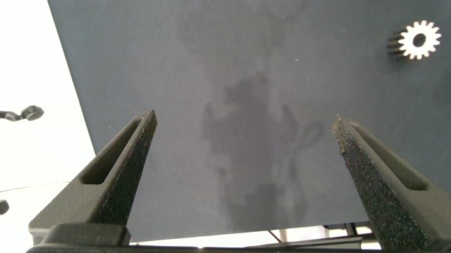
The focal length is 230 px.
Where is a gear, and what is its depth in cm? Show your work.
Pixel: (414, 41)
Edge pixels: (406, 28), (426, 56)
Size in the image = sqrt((426 - 406)^2 + (56 - 28)^2) = 34 px
Actual size ≈ 4.1 cm
Distance = focal length * actual size / size in the image = 230 * 4.1 / 34 = 27.7 cm
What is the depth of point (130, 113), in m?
0.339
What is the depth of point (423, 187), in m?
0.080
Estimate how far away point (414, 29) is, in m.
0.258
